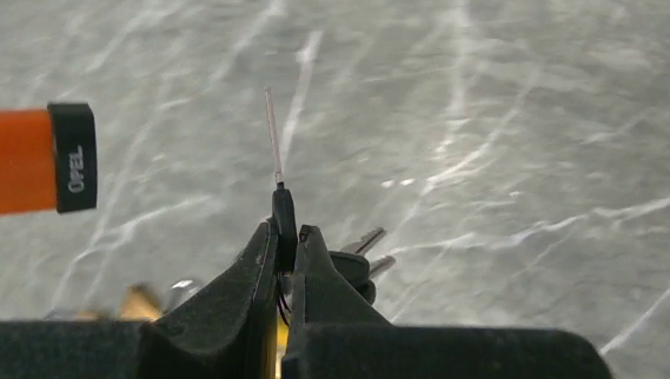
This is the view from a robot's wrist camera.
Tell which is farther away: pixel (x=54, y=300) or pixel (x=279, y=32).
Pixel (x=54, y=300).
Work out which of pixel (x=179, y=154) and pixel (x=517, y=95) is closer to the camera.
Pixel (x=517, y=95).
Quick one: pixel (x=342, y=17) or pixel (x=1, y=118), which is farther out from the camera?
Pixel (x=342, y=17).
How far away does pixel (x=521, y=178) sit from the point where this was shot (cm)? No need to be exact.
25 cm.
